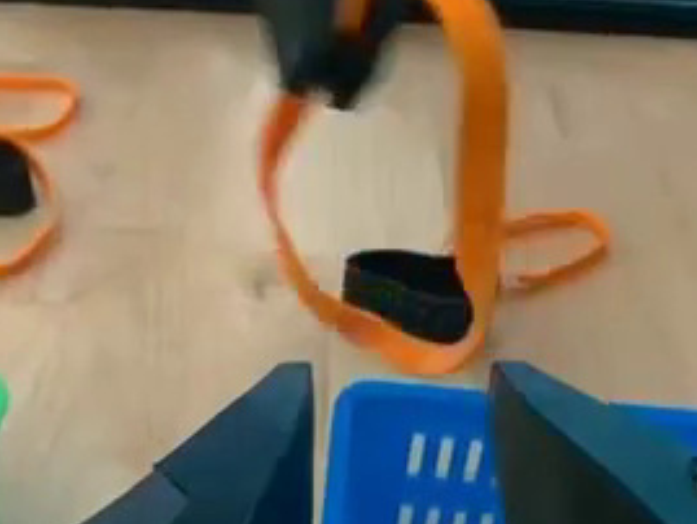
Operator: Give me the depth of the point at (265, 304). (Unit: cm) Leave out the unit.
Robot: 30
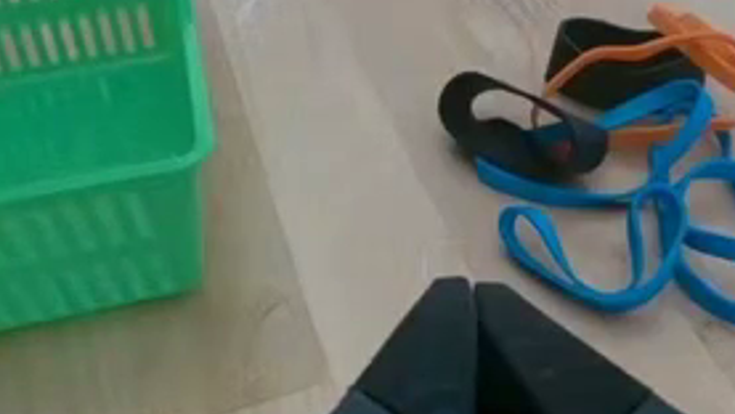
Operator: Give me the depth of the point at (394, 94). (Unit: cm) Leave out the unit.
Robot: 31
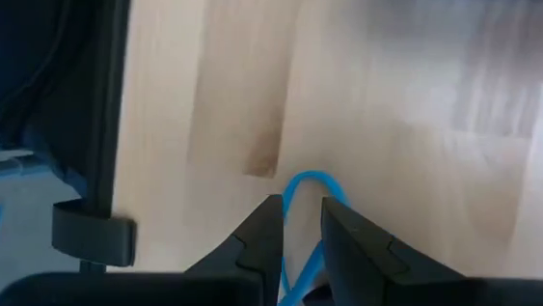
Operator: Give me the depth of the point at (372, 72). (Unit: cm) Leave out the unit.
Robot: 13
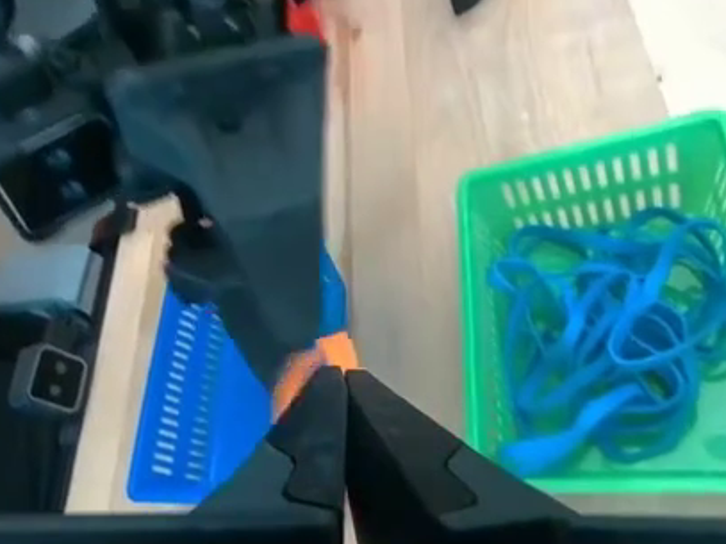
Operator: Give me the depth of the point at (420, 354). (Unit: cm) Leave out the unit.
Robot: 33
